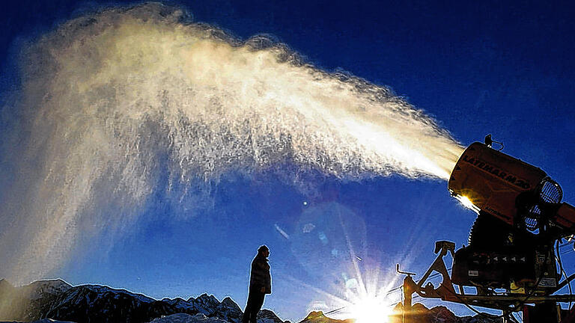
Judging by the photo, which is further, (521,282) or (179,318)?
(179,318)

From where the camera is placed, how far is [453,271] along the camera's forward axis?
11617 mm

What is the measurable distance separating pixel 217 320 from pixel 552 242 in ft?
28.3

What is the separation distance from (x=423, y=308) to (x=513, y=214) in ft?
15.3

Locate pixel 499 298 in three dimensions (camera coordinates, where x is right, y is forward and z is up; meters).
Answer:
(5.01, 11.05, -3.25)

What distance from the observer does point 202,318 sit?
12883mm

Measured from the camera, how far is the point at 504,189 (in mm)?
11398

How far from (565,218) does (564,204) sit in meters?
0.37

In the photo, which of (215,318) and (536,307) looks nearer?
(536,307)

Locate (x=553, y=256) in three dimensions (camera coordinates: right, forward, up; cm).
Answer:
(631, 1106, -226)

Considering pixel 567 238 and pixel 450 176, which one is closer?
pixel 567 238

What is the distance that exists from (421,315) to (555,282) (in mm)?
4133

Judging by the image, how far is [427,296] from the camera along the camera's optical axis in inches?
467

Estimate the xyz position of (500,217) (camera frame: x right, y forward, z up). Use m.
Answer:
(5.20, 11.40, -1.38)

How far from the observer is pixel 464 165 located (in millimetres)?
12258

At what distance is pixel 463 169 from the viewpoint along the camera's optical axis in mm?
12242

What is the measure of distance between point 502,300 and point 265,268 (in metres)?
5.78

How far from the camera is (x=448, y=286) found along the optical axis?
11.6 metres

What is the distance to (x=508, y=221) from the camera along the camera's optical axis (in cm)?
1126

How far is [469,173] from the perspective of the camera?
12.1 m

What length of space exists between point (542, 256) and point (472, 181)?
2364 mm
